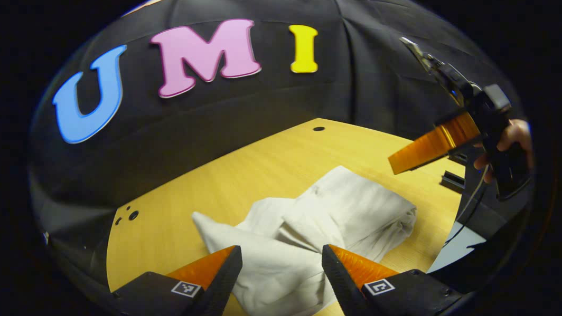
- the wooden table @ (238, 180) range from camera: 0.470 meters
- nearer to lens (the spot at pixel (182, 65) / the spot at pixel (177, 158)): the spot at pixel (182, 65)
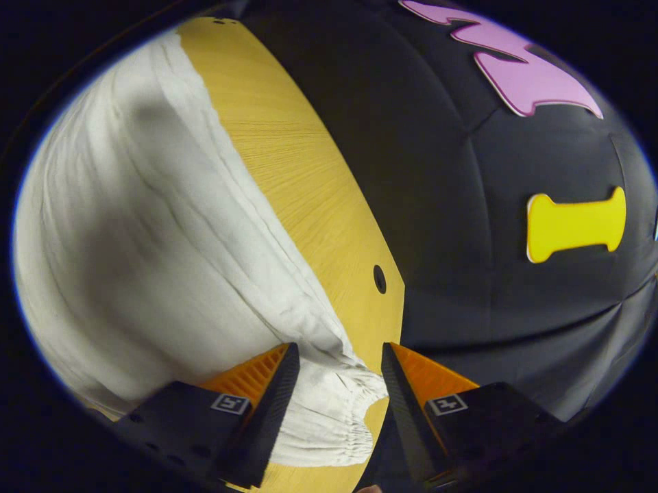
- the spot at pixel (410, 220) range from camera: 0.431 meters
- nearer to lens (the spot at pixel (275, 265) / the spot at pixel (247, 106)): the spot at pixel (275, 265)
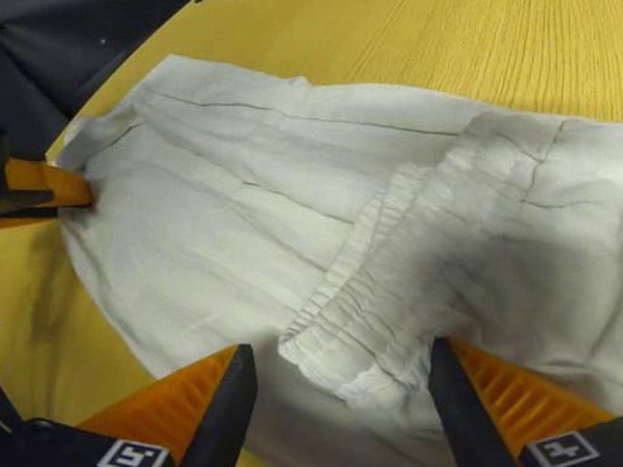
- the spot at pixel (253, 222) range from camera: 0.243 meters
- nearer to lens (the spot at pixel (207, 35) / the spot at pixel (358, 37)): the spot at pixel (358, 37)
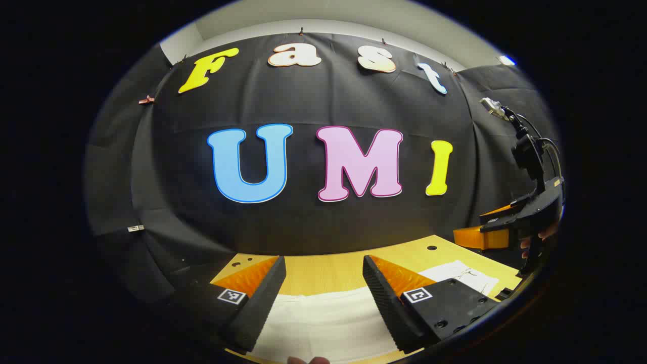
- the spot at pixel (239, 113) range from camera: 0.523 meters
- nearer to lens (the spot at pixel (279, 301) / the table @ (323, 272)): the spot at pixel (279, 301)
